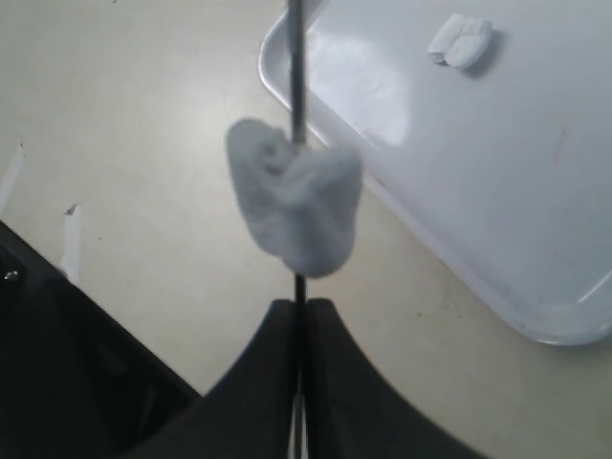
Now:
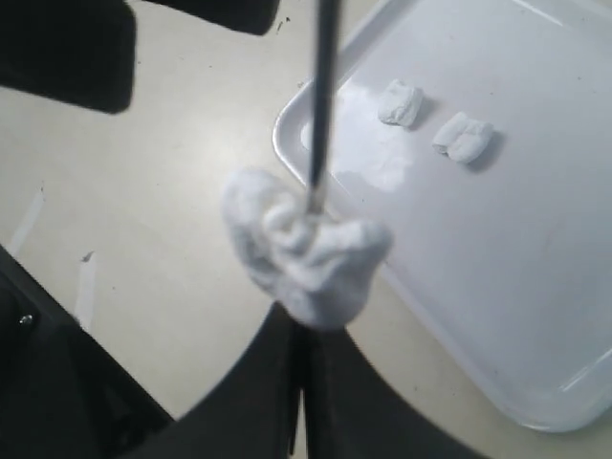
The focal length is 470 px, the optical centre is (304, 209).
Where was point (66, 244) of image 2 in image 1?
[49, 198]
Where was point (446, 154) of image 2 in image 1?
[443, 62]
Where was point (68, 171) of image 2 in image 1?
[47, 124]
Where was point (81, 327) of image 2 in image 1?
[69, 280]
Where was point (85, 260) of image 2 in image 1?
[69, 213]
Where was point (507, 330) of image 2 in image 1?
[516, 244]
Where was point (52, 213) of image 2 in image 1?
[33, 168]
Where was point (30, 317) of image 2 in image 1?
[15, 273]
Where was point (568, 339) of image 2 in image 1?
[583, 248]
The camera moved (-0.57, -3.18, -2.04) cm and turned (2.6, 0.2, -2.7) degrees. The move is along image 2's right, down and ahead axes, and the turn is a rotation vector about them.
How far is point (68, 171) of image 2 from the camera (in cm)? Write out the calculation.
In image 1: (47, 124)
Lens distortion: small
Corrected for the turn = (47, 124) rotated by (-2.6, -0.2, 2.7) degrees = (51, 134)
Disparity in y = 134 - 171 = -37 px
Pixels from centre = 134 - 209 = -75 px
Depth = (focal length × move down - pixels from centre × move ahead) / disparity = (470 × (-3.18) - (-75) × (-2.04)) / (-37) = (-1494.6 - 153) / (-37) = -1647.6 / (-37) = 44.5 cm
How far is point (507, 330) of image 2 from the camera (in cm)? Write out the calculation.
In image 1: (516, 244)
Lens distortion: small
Corrected for the turn = (516, 244) rotated by (-2.6, -0.2, 2.7) degrees = (513, 275)
Disparity in y = 275 - 330 = -55 px
Pixels from centre = 275 - 209 = 66 px
Depth = (focal length × move down - pixels from centre × move ahead) / disparity = (470 × (-3.18) - 66 × (-2.04)) / (-55) = (-1494.6 - (-134.64)) / (-55) = -1359.96 / (-55) = 24.7 cm
